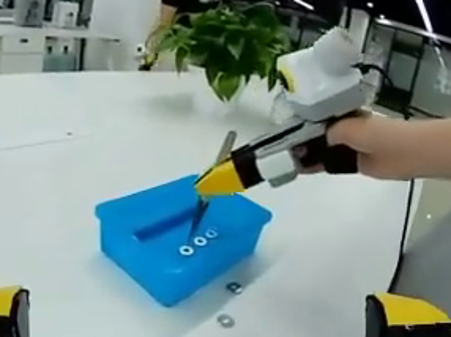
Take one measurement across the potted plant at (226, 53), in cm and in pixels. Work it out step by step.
Physical span ≈ 31.8 cm
Endpoints: (177, 69), (285, 34)
Span in the image = √((285 - 177)² + (69 - 34)²) = 114 px
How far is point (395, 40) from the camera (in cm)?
524.9
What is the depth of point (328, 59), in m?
0.270
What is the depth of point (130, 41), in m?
3.195
